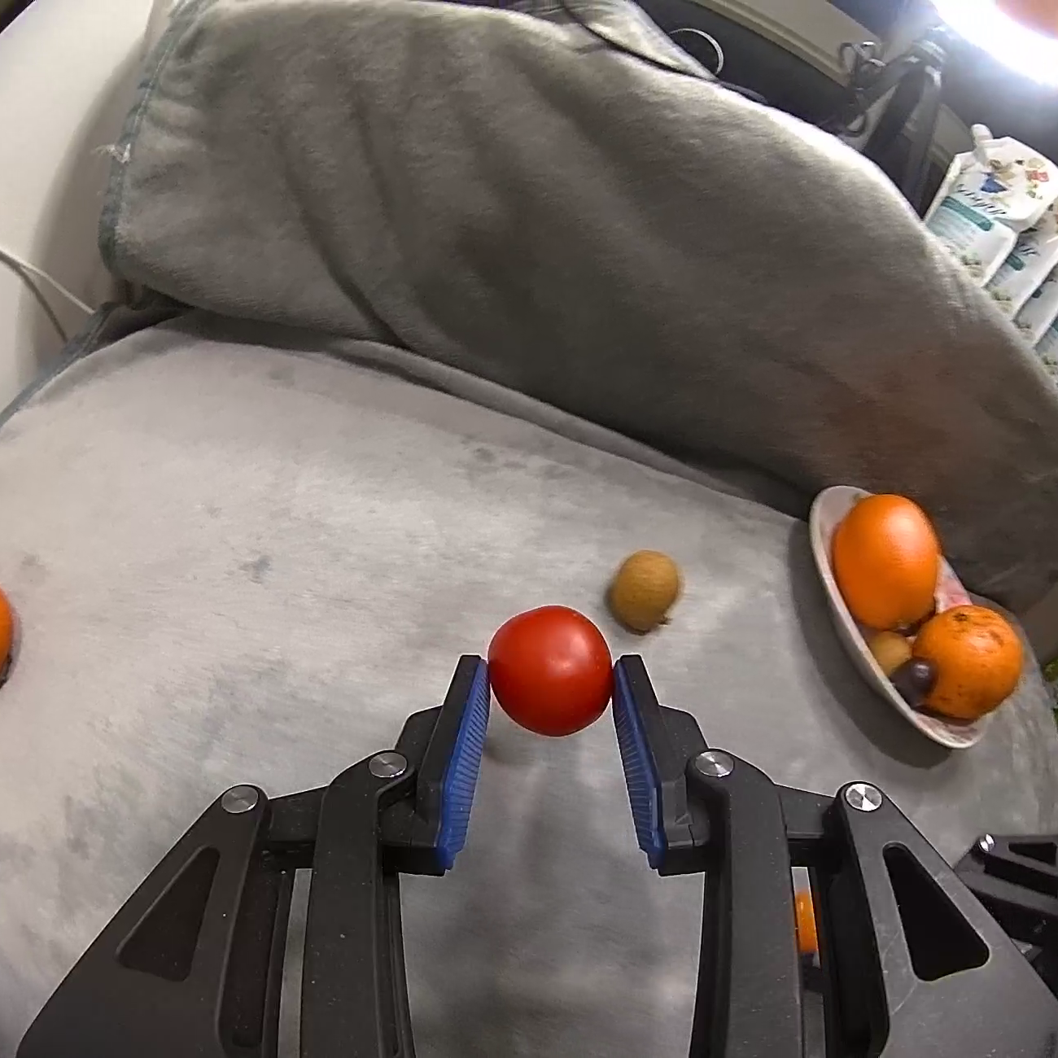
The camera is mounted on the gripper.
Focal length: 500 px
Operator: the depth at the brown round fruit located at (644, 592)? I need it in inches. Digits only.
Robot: 7.2
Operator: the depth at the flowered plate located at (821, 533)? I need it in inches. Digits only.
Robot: 9.7
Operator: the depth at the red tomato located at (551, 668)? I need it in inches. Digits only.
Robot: 4.4
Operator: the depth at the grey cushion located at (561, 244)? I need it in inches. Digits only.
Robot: 7.4
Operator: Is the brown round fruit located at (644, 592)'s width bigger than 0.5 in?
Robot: yep
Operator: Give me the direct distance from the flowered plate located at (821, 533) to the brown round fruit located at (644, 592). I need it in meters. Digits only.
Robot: 0.132
